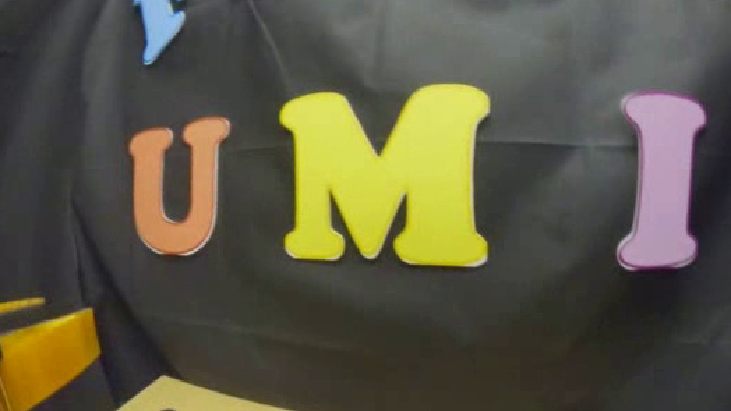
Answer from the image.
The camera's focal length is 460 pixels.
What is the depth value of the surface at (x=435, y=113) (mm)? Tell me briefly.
Depth: 724 mm.
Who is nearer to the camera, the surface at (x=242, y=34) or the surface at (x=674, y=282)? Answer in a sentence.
I'd say the surface at (x=674, y=282).
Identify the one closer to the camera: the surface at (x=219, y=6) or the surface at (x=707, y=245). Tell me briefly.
The surface at (x=707, y=245), it seems.
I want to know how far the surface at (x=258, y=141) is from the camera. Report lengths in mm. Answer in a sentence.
The camera is 861 mm from the surface at (x=258, y=141).
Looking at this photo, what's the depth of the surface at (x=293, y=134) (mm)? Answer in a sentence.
The camera is 820 mm from the surface at (x=293, y=134).
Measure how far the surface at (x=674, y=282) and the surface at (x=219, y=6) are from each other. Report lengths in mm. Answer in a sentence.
My estimate is 1089 mm.
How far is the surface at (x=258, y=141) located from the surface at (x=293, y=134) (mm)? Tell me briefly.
85 mm or so.
